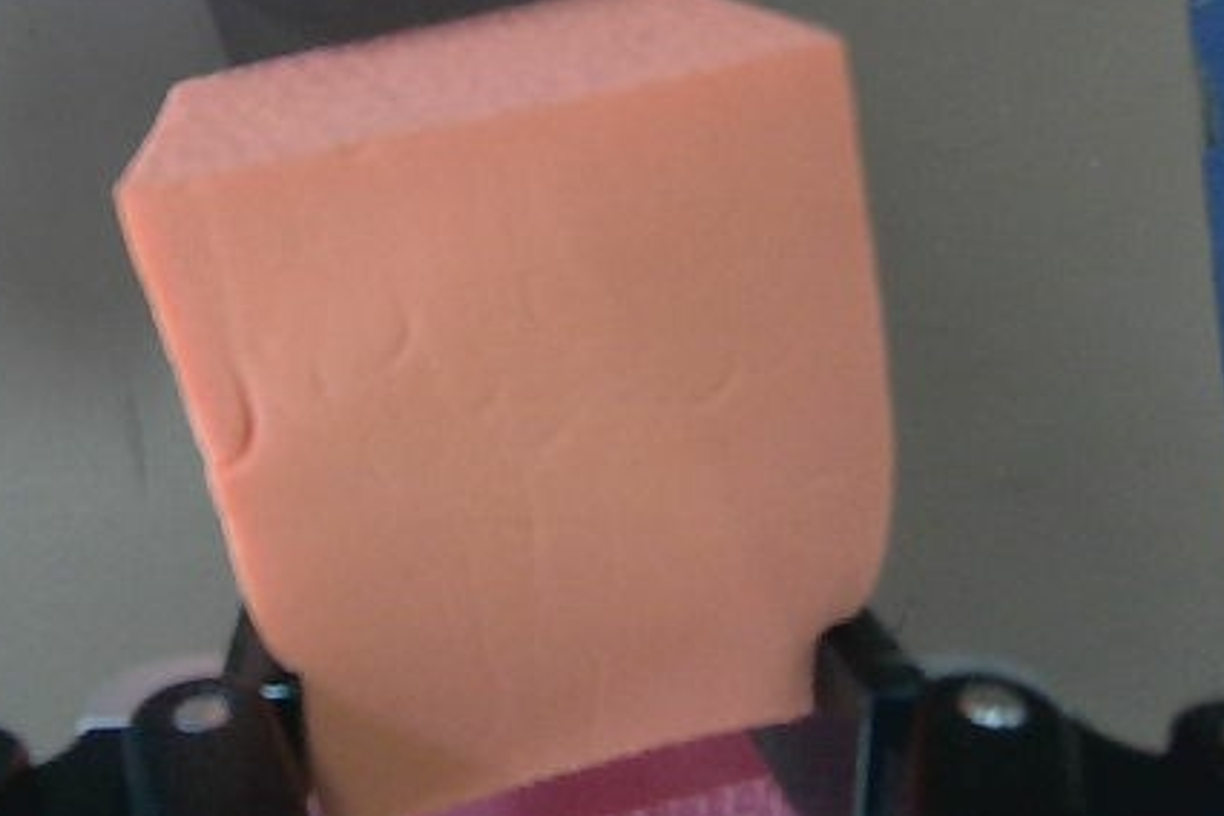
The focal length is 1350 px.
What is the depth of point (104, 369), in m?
0.200
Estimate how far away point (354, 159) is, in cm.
11.2
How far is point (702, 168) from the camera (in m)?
0.115
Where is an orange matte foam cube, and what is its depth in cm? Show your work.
Position in the image: (512, 288)
Edges: (207, 471), (879, 303)
Size in the image = √((879 − 207)² + (471 − 303)²) = 693 px
Actual size ≈ 6.1 cm
Distance from the camera = focal length × actual size ÷ size in the image = 1350 × 6.1 ÷ 693 = 11.9 cm
